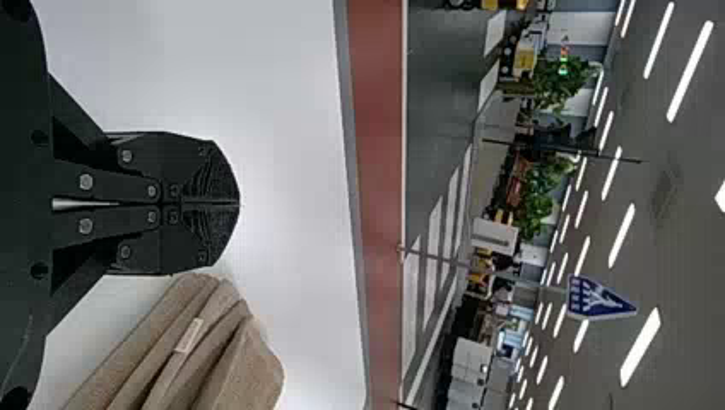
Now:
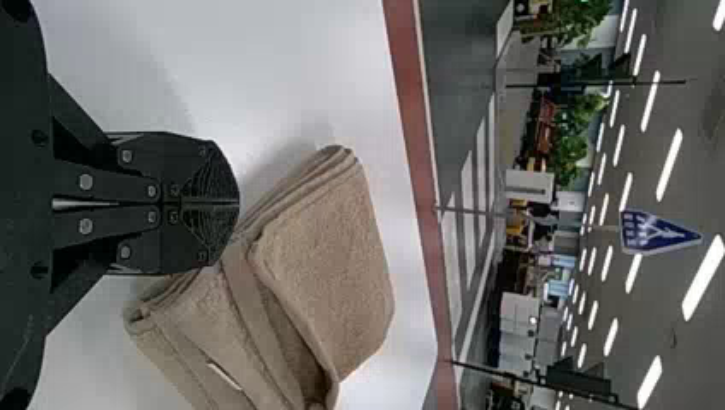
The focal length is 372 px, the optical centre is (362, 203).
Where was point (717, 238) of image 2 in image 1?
[654, 311]
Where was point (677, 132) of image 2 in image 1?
[631, 206]
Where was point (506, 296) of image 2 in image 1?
[461, 342]
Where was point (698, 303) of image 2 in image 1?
[634, 371]
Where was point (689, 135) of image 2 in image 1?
[641, 211]
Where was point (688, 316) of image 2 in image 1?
[624, 383]
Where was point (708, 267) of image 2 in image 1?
[645, 338]
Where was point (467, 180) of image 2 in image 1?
[435, 225]
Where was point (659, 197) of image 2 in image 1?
[610, 264]
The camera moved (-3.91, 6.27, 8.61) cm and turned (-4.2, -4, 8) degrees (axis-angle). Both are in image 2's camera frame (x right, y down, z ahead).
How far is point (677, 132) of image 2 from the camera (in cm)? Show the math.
Match in image 1: (631, 206)
Lens distortion: small
With the camera's turn undone = (631, 206) rotated by (4.2, 4, -8) degrees = (670, 136)
Shift in x = 670 − 677 = -7 px, too small to triangulate
Depth ≈ 552.4 cm
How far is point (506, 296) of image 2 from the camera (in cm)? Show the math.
Match in image 1: (461, 342)
Lens distortion: small
With the camera's turn undone = (461, 342) rotated by (4.2, 4, -8) degrees = (503, 298)
Shift in x = 503 − 506 = -3 px, too small to triangulate
Depth ≈ 803.7 cm
